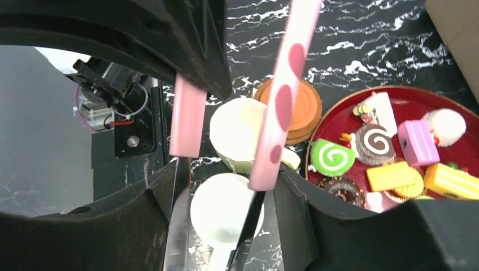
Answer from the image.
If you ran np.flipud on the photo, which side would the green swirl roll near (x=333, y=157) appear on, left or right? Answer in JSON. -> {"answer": "right"}
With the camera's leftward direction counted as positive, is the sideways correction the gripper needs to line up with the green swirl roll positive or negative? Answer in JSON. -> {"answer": "negative"}
